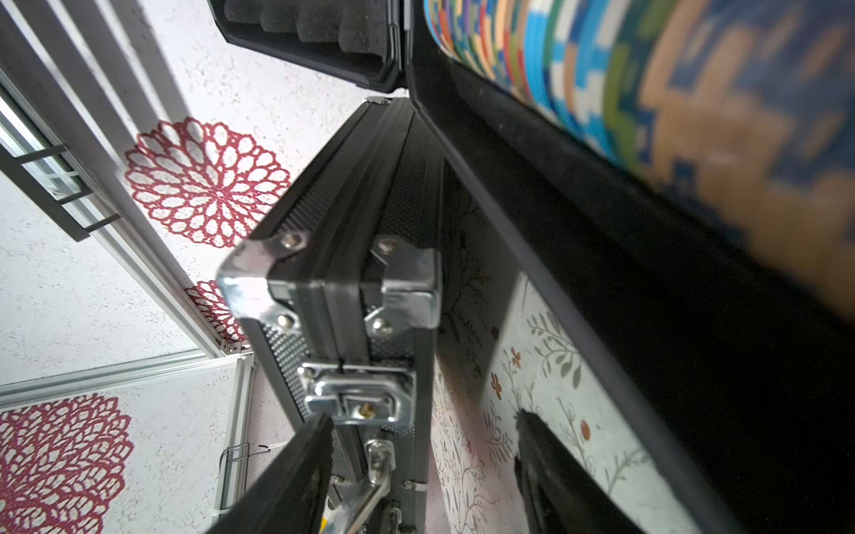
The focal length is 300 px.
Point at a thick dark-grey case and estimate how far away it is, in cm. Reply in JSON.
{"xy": [331, 284], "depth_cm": 8.4}
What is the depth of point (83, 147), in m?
0.36
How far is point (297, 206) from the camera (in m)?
0.11
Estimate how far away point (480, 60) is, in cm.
8.6
